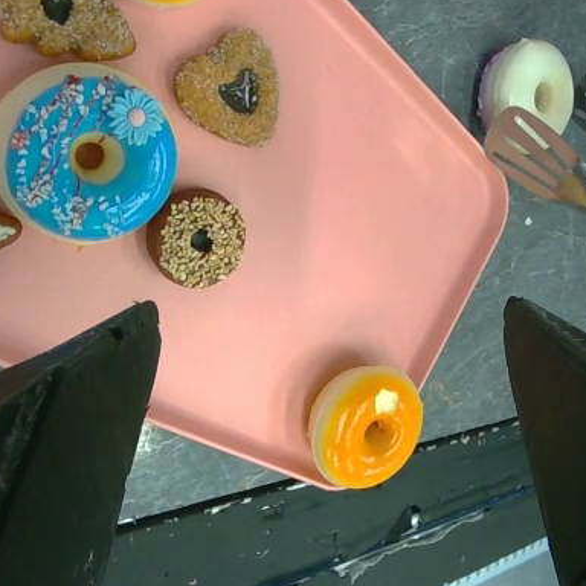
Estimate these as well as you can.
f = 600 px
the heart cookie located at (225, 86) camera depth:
266 millimetres.
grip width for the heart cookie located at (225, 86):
46 millimetres.
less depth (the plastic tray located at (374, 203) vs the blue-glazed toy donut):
The blue-glazed toy donut.
